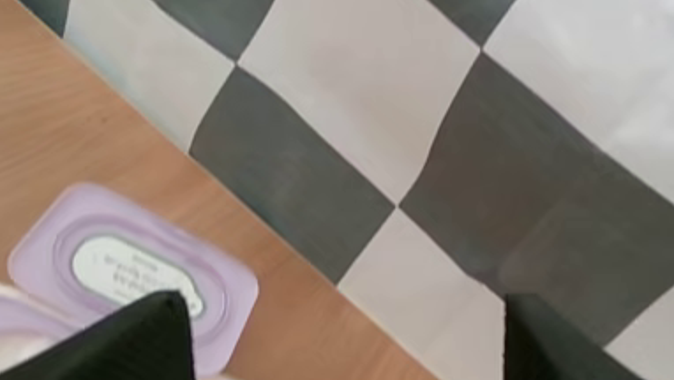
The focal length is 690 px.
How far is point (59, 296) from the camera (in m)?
0.308
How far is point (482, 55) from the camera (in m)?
0.362
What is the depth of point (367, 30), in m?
0.415
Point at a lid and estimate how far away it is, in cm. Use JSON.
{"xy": [99, 251], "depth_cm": 33.4}
